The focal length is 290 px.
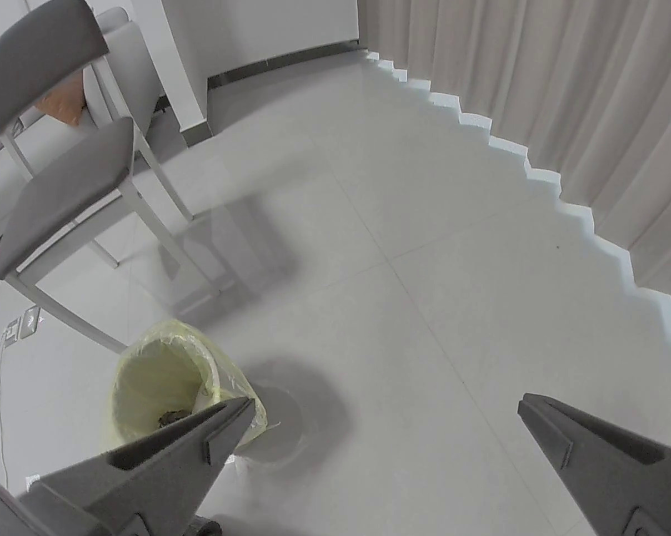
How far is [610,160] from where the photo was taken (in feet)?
1.872

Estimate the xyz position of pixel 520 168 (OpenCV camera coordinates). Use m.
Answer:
(0.694, -0.382, 0.911)

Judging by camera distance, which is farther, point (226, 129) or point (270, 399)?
point (226, 129)

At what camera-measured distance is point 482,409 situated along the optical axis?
531 mm

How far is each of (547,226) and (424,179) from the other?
0.444 metres

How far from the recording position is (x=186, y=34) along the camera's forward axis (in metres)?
1.211

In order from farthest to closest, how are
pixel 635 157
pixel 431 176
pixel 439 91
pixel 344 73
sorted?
pixel 344 73, pixel 439 91, pixel 431 176, pixel 635 157

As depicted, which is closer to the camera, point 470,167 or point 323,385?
point 323,385

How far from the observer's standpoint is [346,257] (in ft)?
2.643

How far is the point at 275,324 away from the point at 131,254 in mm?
669

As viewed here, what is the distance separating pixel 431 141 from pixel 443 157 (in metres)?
0.116

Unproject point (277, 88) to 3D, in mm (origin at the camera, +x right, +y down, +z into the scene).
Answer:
(-376, -1061, 1547)

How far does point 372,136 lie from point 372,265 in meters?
0.643

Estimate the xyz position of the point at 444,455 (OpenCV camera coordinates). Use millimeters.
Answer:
(210, 388, 497)

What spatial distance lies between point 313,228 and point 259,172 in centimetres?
39.8

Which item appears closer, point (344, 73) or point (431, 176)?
point (431, 176)

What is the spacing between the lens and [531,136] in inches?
33.86

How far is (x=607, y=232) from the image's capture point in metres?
0.645

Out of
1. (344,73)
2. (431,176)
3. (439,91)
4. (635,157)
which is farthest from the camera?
(344,73)

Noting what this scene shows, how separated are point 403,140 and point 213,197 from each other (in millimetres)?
780

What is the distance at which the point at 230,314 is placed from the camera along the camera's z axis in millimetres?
764

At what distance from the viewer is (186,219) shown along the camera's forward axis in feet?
3.295

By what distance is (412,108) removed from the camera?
48.38 inches
